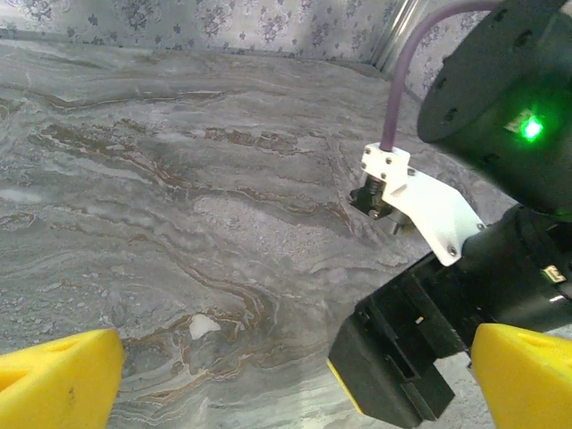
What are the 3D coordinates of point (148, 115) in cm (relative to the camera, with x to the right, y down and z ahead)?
(-16.0, -11.3, 39.6)

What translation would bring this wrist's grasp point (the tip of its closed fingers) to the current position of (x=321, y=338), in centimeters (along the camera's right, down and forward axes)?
(2.3, 6.3, 18.6)

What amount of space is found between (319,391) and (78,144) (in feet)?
1.005

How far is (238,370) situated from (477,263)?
0.551 feet

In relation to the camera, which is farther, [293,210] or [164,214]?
[293,210]

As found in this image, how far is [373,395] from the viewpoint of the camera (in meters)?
0.182

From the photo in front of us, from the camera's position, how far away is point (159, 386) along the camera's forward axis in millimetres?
218

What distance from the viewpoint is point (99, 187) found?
12.03 inches

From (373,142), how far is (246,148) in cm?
21.5

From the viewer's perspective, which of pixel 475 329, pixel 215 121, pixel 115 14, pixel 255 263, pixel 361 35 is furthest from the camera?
pixel 361 35

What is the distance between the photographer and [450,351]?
16.5cm

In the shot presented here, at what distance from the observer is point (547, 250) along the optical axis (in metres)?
0.145

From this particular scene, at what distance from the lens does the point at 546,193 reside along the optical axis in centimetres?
11.5

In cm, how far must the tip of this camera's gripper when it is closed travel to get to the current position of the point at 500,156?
8.6

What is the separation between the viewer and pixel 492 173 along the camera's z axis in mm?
118

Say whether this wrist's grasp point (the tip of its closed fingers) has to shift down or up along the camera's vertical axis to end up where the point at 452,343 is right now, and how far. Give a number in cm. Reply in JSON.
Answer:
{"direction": "down", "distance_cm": 2.5}

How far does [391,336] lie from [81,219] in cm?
24.8

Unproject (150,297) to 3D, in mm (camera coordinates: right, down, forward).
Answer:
(-102, 60, 255)

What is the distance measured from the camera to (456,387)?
11.40 inches

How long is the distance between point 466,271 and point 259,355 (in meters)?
0.153

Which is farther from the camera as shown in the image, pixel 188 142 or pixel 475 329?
pixel 188 142

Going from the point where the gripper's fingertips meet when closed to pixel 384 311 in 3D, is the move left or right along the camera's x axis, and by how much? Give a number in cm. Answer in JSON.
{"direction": "right", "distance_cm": 4.5}

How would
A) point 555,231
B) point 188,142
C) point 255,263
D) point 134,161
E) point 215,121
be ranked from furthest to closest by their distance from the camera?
point 215,121 > point 188,142 > point 134,161 > point 255,263 > point 555,231

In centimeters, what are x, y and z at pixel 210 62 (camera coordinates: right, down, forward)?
(-12.2, -23.3, 53.1)

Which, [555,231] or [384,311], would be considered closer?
[555,231]

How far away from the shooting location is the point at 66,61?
0.412 m

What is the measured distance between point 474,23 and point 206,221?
0.669 metres
